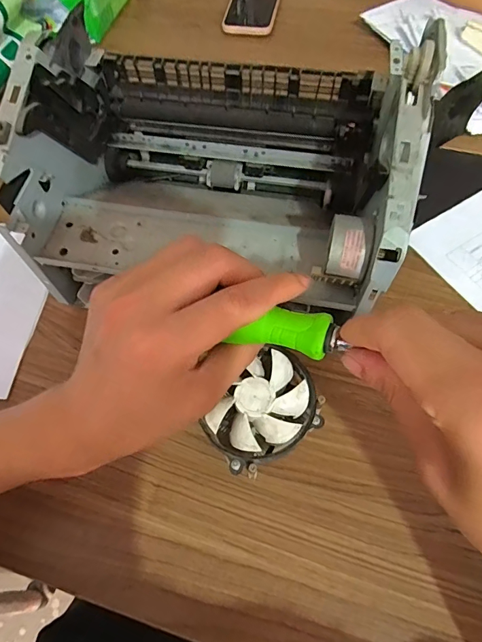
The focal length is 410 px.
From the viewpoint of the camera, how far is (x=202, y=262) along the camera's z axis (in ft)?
0.64

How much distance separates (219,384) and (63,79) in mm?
309

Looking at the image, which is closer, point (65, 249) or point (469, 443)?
point (469, 443)

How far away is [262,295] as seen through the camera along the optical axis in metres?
0.19

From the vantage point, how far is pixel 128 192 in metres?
0.44

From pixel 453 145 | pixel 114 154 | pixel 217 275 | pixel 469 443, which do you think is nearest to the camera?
pixel 469 443

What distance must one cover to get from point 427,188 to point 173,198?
0.965ft

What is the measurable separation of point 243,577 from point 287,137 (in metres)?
0.41

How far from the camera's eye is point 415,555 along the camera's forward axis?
0.32m

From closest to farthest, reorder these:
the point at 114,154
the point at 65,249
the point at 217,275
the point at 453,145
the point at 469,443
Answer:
the point at 469,443, the point at 217,275, the point at 65,249, the point at 114,154, the point at 453,145

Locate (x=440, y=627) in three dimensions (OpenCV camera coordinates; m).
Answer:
(0.148, 0.229, 0.302)

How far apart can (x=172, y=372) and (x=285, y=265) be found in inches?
7.64

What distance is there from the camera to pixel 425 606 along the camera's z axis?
30.9 cm

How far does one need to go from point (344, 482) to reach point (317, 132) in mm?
329

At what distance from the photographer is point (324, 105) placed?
391 millimetres

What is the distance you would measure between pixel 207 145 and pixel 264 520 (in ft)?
1.21

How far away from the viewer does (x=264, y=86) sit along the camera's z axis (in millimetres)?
388

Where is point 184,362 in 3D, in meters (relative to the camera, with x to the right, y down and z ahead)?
(-0.026, 0.019, 0.185)

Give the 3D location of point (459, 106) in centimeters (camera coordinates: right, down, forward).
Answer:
(16.0, -15.7, 30.8)

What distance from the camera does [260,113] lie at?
40.5 centimetres

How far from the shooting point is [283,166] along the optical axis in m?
0.44

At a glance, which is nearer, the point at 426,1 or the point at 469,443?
the point at 469,443

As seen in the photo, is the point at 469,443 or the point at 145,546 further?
the point at 145,546
